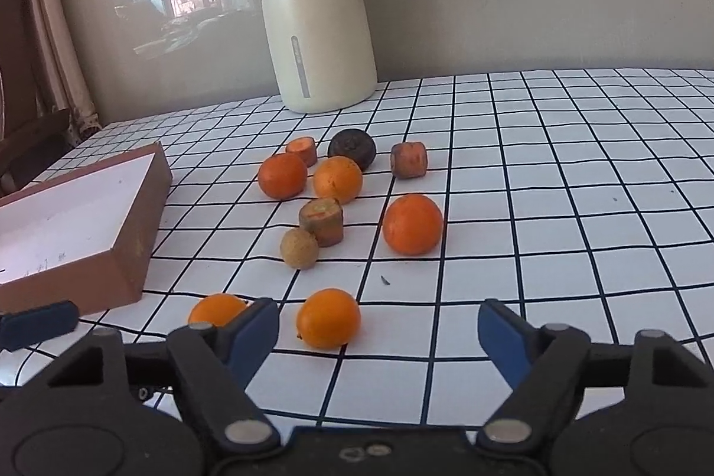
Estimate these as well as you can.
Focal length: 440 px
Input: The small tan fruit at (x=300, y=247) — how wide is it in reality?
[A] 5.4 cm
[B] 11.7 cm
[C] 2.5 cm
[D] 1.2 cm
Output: C
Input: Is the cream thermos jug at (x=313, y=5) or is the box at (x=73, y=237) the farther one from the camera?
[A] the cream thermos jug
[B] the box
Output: A
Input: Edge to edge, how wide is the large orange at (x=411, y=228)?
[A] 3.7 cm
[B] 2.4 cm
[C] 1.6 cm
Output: A
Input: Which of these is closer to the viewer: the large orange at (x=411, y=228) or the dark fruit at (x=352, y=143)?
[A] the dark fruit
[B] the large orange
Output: B
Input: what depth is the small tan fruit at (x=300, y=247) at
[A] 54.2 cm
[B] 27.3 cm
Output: B
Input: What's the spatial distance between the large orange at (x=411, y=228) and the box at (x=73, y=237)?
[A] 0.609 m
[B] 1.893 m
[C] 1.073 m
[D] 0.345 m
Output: D
